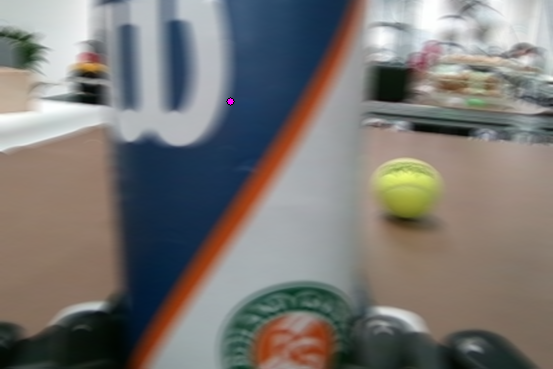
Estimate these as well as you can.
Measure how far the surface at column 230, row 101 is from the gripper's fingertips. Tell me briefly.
Looks like 97mm.
